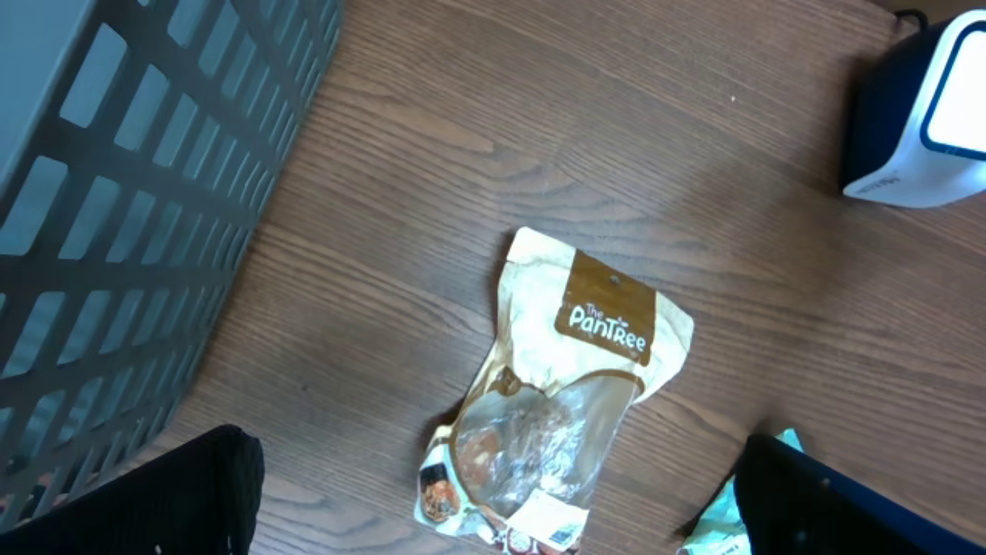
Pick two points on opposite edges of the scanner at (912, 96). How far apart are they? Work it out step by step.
True size: about 12.9 cm
Opposite edges: (912, 36), (912, 207)
Size in pixels = 207 - 36 = 171 px
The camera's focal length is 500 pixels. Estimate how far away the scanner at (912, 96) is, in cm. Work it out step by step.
Distance from the camera = focal length * true size / size in pixels = 500 * 12.9 / 171 = 37.7 cm
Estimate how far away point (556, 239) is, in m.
0.382
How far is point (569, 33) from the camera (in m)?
0.391
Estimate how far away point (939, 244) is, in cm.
42.4
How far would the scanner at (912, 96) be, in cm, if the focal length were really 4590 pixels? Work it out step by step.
Distance from the camera = focal length * true size / size in pixels = 4590 * 12.9 / 171 = 346.3 cm
